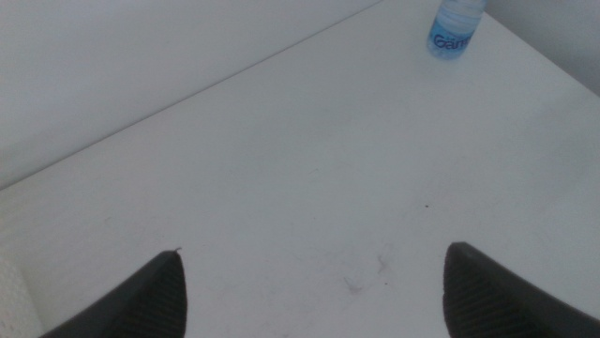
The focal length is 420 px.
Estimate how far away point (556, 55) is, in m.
0.85
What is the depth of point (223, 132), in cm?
63.9
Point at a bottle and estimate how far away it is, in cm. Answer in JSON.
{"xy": [459, 15], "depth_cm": 62.3}
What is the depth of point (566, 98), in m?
0.68
